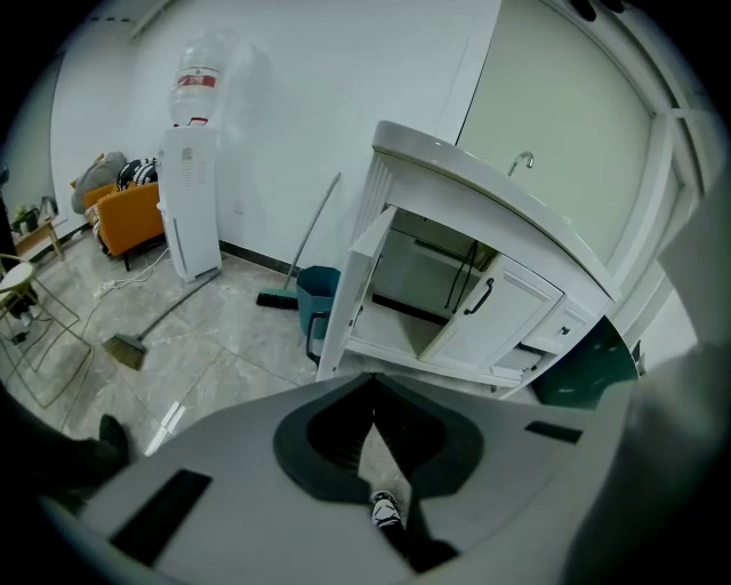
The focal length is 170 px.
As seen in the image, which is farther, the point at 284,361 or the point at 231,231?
the point at 231,231

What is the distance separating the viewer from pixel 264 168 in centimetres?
73.5

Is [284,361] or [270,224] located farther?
[270,224]

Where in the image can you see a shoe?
[385, 511]

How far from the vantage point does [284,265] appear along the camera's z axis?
106.1cm

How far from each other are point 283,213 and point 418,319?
917 mm

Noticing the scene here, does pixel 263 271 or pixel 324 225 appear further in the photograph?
pixel 263 271

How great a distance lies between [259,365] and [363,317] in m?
0.472

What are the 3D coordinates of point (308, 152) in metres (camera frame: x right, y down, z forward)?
(-0.288, -0.663, 0.671)

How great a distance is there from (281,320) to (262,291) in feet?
0.651

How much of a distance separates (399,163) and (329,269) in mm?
585

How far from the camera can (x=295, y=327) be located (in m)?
0.799

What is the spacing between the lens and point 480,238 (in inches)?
12.98

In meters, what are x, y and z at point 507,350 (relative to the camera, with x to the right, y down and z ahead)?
(0.496, 0.214, 0.500)

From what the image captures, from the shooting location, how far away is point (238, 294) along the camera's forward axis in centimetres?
83.7

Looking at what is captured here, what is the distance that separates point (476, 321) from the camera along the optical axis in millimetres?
456

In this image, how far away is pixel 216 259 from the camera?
89.0 cm

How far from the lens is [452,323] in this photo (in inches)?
18.52
